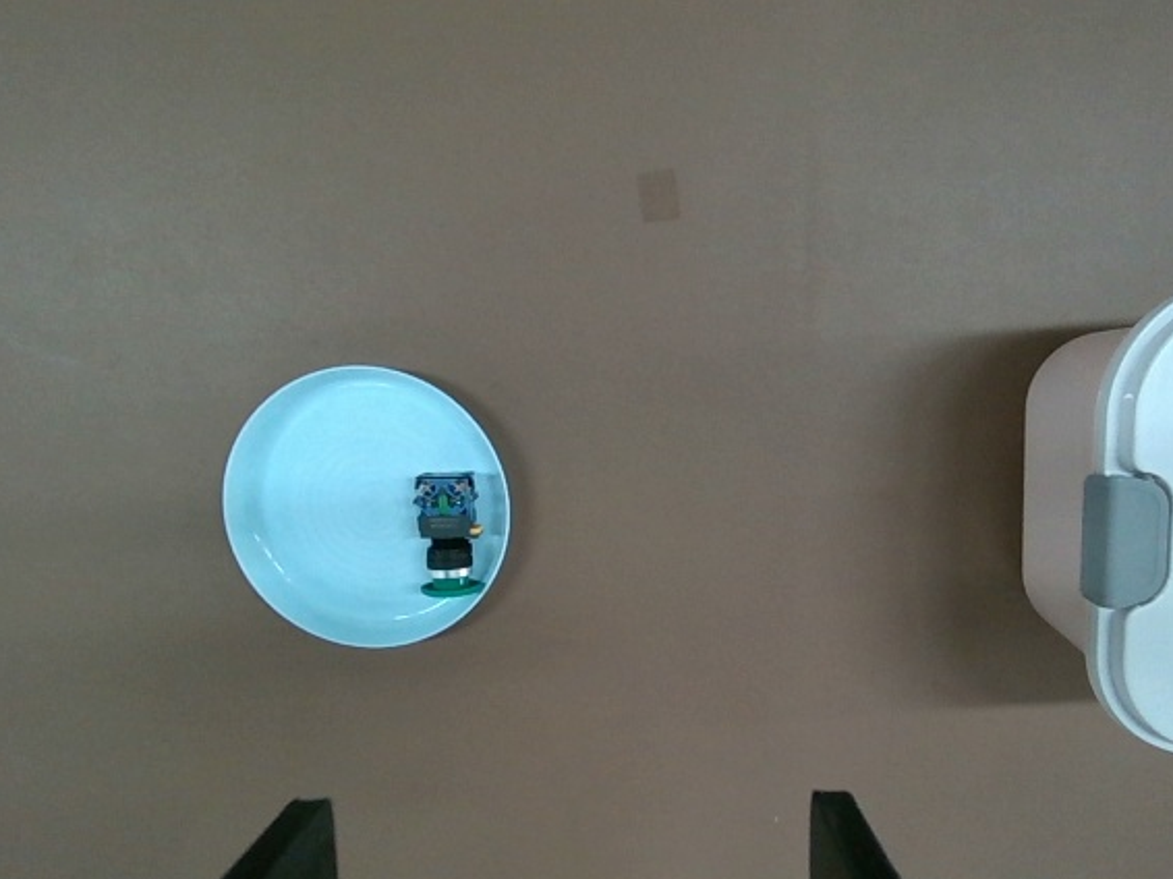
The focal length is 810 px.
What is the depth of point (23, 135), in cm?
49.1
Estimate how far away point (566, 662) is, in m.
0.55
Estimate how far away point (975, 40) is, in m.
0.48
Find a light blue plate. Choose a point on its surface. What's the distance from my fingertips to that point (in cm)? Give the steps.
Where the fingertips would meet: pixel (577, 807), depth ~ 16.4 cm
Light blue plate: pixel (328, 455), depth ~ 52.5 cm
Ahead = object depth - fingertip depth = 52.5 - 16.4 = 36.1 cm
Right of the fingertips ~ -18.6 cm
Down from the fingertips ~ -9.4 cm
Straight-line distance = sqrt(ahead**2 + right**2 + down**2) = sqrt(36.1**2 + (-18.6)**2 + (-9.4)**2) = 41.7 cm
